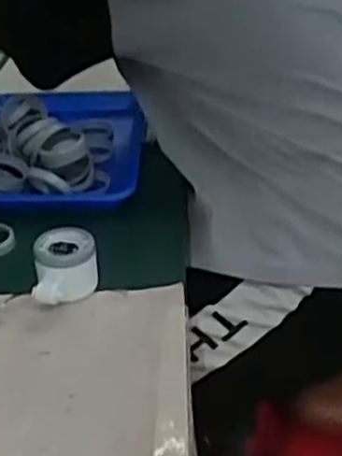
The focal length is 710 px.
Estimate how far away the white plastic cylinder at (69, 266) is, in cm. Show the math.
Endpoints: (64, 226), (64, 303)
Physical size ≈ 7.4 cm
Size in the image = 303 - 226 = 77 px
Depth = focal length · physical size / size in the image = 710 · 7.4 / 77 = 68.2 cm
